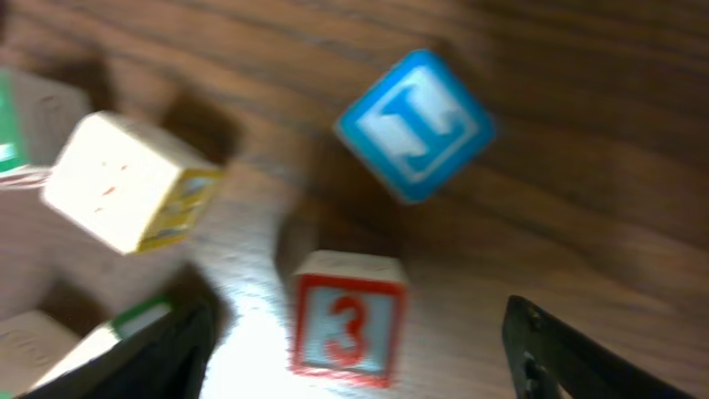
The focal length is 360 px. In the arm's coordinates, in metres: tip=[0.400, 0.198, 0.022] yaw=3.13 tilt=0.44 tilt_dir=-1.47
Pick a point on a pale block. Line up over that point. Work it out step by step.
Pale block: at (131, 186)
Spot straight below the gripper: (350, 327)
Error right in the picture ~ -0.059 m
Error up in the picture ~ 0.037 m
Picture right, in the arm's axes = (cos(yaw), sin(yaw)) = (cos(3.13), sin(3.13)) = (-1.000, 0.012)
Picture up, in the arm's axes = (-sin(yaw), cos(yaw)) = (-0.012, -1.000)
Move = error right * picture right + error up * picture up = -0.059 * (-1.000, 0.012) + 0.037 * (-0.012, -1.000) = (0.059, -0.038) m
Target = tip + move = (0.400, 0.198) + (0.059, -0.038) = (0.459, 0.160) m
Length of the move = sqrt(0.059**2 + (-0.038)**2) = 0.070 m
Lined up before moving (within 0.02 m)? 0.070 >= 0.02, so no
